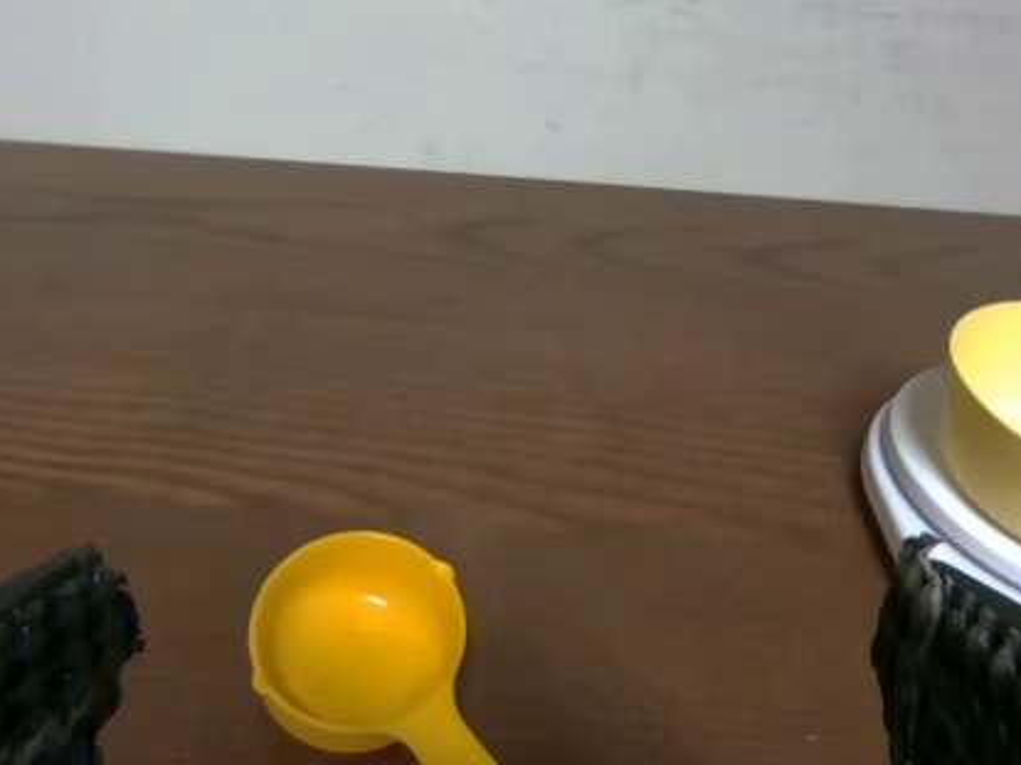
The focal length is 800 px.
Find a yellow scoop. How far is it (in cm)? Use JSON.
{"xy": [361, 620], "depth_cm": 26.6}
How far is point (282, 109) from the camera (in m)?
0.586
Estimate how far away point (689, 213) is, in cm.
57.7
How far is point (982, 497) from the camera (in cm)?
28.2
